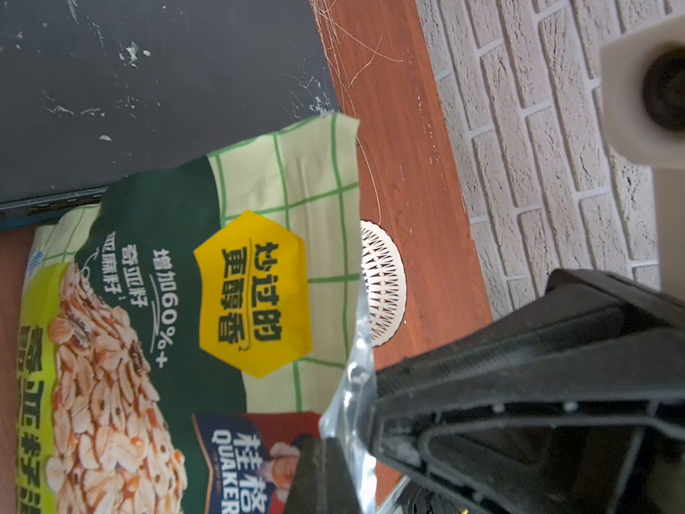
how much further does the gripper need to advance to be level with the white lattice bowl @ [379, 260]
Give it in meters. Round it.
0.27 m
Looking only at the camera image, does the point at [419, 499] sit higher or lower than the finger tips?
lower
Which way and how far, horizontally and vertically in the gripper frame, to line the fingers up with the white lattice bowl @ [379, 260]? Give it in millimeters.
59 mm to the right, 95 mm down
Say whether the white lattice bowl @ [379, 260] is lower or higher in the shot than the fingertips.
higher
